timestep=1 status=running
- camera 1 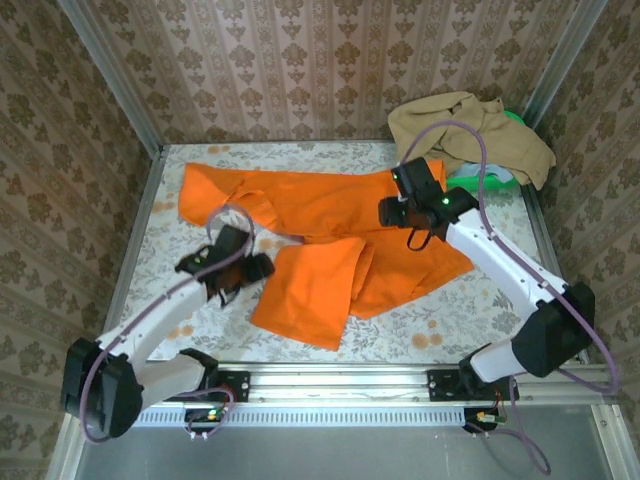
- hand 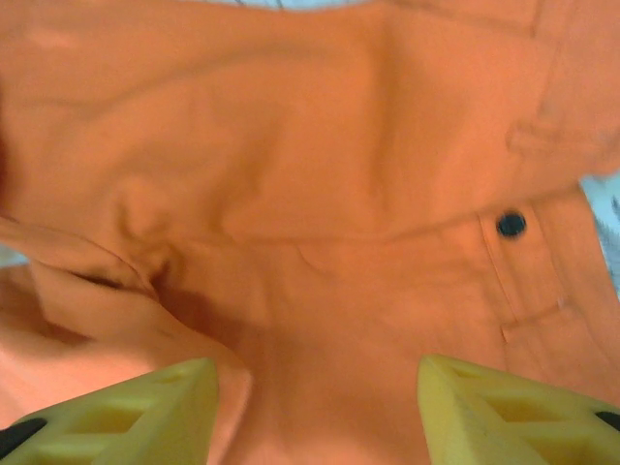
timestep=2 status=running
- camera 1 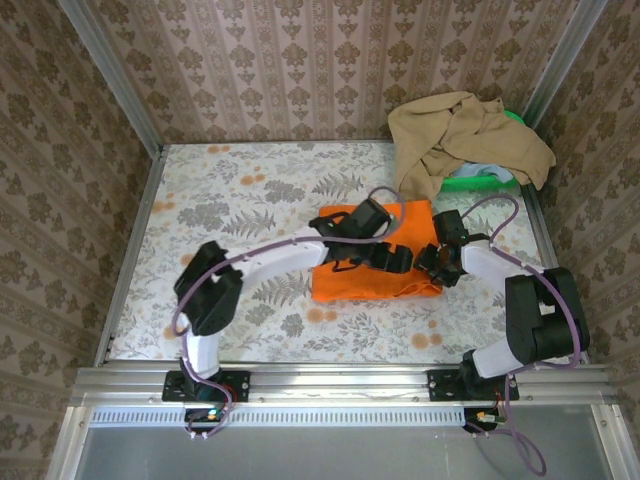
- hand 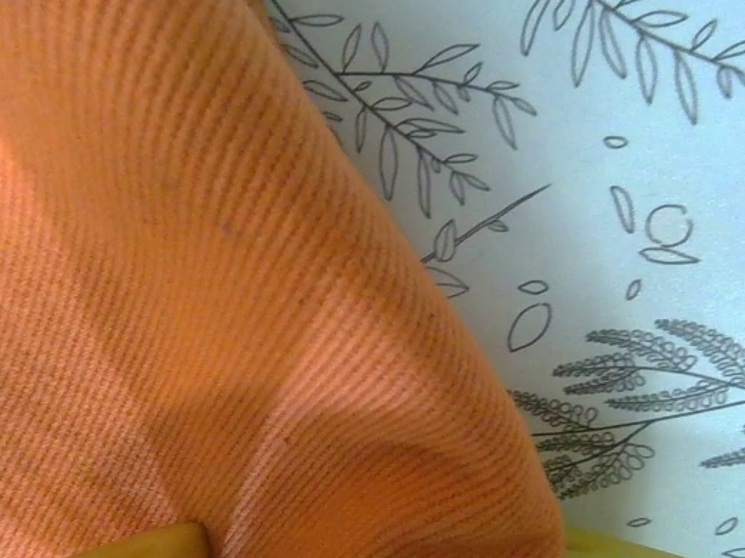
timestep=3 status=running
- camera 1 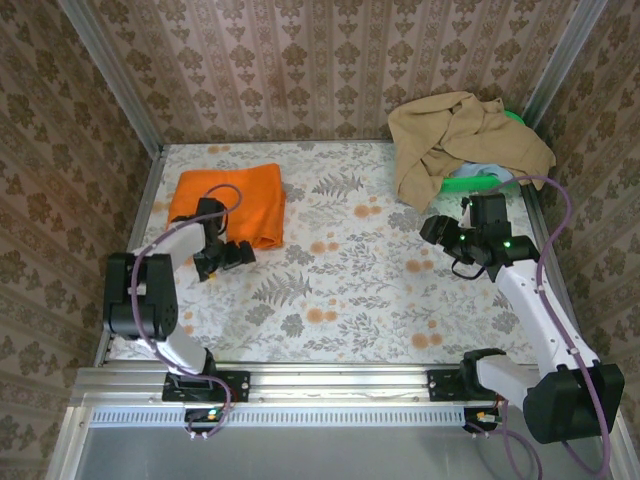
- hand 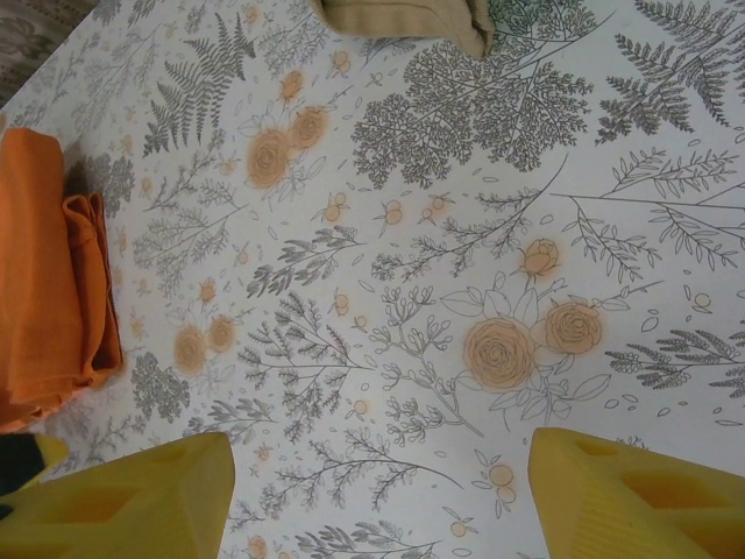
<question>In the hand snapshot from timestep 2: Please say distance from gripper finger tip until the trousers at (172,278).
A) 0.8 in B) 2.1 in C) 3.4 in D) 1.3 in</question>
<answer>B</answer>
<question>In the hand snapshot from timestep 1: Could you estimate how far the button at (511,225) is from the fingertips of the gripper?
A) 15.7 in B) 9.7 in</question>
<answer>B</answer>
